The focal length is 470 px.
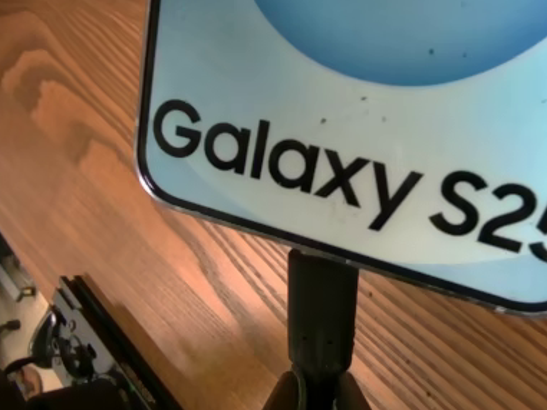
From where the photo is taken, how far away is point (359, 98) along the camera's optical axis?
0.202 ft

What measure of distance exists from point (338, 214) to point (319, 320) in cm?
2.7

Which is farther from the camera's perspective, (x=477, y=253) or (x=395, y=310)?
(x=395, y=310)

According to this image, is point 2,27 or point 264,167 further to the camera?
point 2,27

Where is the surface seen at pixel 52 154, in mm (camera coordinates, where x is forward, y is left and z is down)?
(518, 232, -53)

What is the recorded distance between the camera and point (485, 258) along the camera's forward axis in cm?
5.9

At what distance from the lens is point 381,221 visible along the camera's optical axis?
0.063 m

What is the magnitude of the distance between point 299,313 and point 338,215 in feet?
0.089

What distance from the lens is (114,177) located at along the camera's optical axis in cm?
44.4

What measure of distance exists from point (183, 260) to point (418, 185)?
0.331 meters

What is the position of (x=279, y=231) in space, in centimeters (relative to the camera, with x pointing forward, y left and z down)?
(7.0, -0.1, 0.4)

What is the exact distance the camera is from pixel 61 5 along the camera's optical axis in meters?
0.532

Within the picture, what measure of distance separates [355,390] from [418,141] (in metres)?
0.046

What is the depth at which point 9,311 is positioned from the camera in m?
2.323

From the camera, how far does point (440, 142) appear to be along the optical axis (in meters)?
0.059

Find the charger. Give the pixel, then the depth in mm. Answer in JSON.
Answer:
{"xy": [323, 310], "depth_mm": 83}

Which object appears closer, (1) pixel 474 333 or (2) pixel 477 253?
(2) pixel 477 253

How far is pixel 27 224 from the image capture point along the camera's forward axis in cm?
54.1
